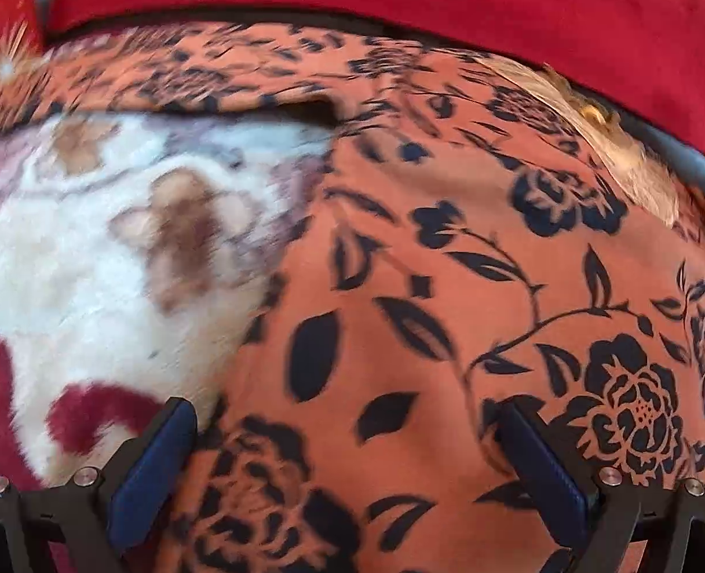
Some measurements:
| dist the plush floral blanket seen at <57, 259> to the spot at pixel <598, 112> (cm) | 51.4 |
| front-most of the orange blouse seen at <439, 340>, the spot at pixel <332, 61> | orange blouse seen at <439, 340> |
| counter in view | NO |
